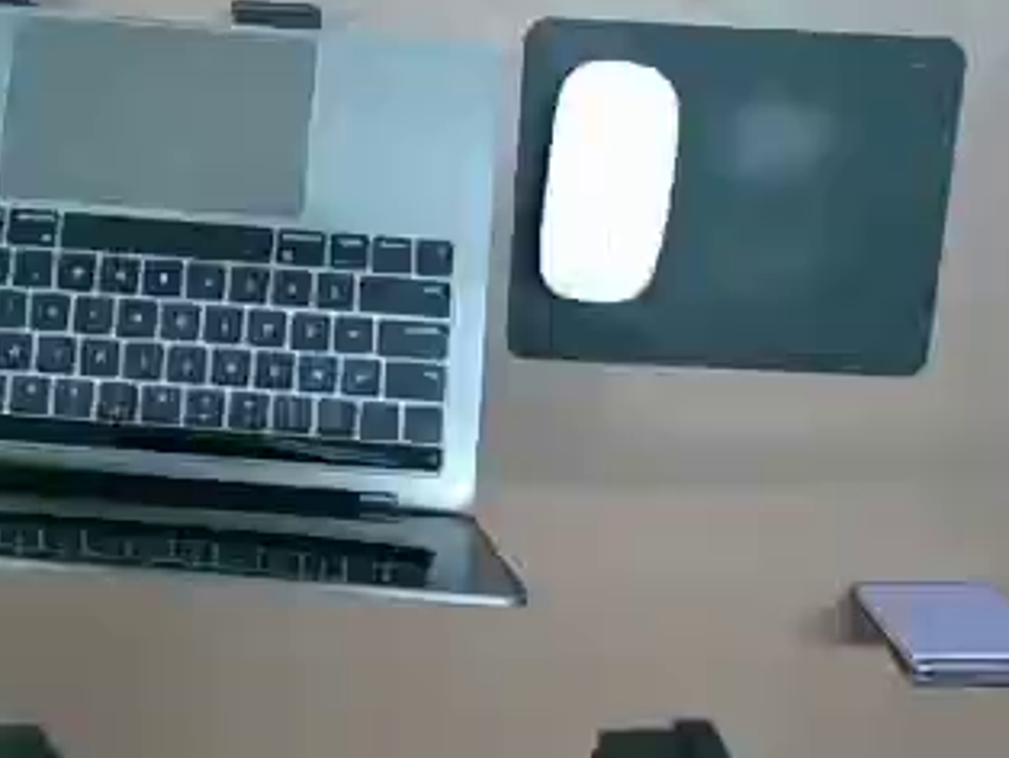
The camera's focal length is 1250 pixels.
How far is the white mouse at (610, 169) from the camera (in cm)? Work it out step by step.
True span ~ 11.0 cm
Edge pixels: (594, 299), (624, 63)
Apparent span = sqrt((624 - 594)**2 + (299 - 63)**2) = 238 px
Distance = focal length * true span / apparent span = 1250 * 11.0 / 238 = 57.8 cm
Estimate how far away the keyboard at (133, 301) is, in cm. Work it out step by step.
True span ~ 10.0 cm
Edge pixels: (123, 447), (139, 220)
Apparent span = sqrt((139 - 123)**2 + (447 - 220)**2) = 228 px
Distance = focal length * true span / apparent span = 1250 * 10.0 / 228 = 54.8 cm
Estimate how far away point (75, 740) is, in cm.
66.1
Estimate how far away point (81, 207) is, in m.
0.548
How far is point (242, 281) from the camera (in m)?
0.546
